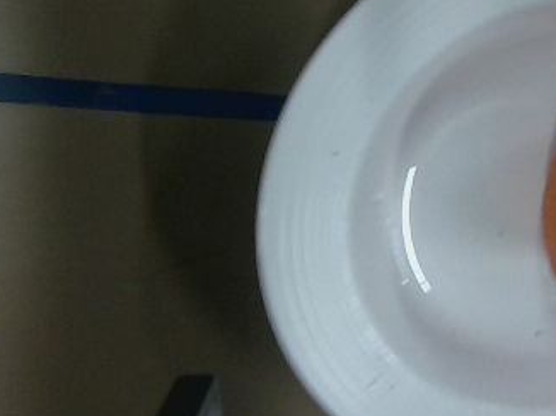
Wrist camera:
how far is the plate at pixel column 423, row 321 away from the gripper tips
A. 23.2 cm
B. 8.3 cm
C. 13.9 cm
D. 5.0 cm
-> C
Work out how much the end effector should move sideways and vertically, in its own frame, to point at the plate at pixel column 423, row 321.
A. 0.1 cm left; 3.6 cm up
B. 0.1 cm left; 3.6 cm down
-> B
